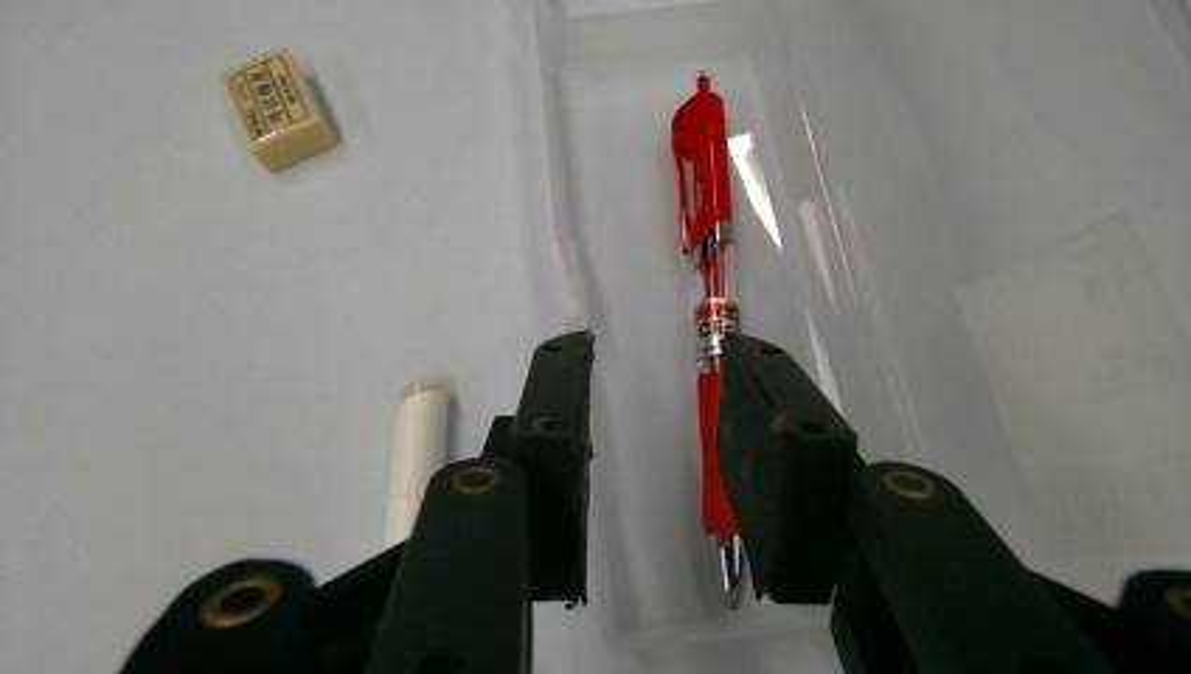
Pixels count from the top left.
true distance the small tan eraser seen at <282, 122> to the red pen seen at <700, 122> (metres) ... 0.12
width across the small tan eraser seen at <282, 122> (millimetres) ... 22
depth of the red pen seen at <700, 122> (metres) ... 0.18
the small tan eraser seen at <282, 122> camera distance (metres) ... 0.18
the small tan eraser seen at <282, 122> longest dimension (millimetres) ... 35
